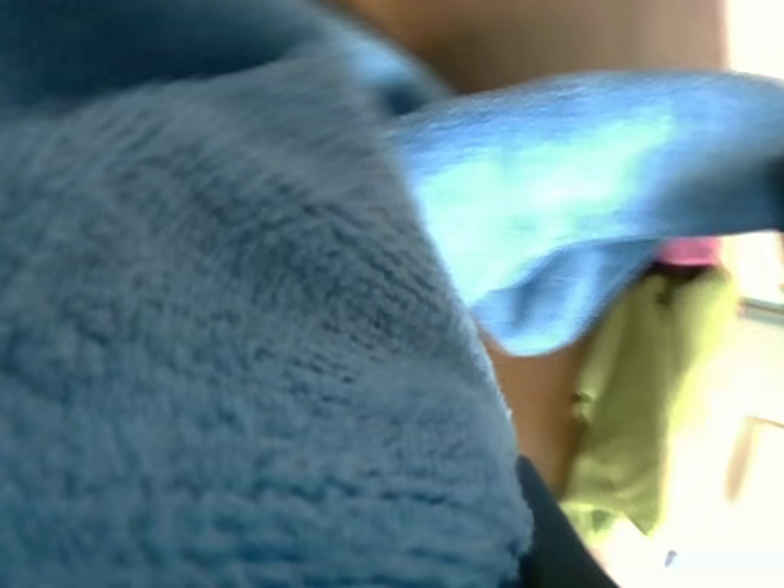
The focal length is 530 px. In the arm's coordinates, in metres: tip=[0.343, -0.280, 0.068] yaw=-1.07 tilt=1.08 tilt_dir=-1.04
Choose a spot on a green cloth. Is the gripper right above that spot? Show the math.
Green cloth: at (672, 316)
Going straight down, the gripper lands at: (184, 364)
Error right in the image ≈ 0.329 m
Error up in the image ≈ -0.111 m (as if seen from straight overhead; perspective puts the point's pixel above the landing spot)
Image right, in the arm's axes = (cos(yaw), sin(yaw)) = (cos(-1.07), sin(-1.07)) = (0.480, -0.877)
Image up, in the arm's axes = (-sin(yaw), cos(yaw)) = (0.877, 0.480)
Move = error right * image right + error up * image up = 0.329 * (0.480, -0.877) + (-0.111) * (0.877, 0.480) = (0.061, -0.342) m
Goal = tip + move = (0.343, -0.280) + (0.061, -0.342) = (0.404, -0.622) m
Length of the move = sqrt(0.061^2 + (-0.342)^2) = 0.347 m
Lined up (within 0.02 m)? 0.347 >= 0.02, so no
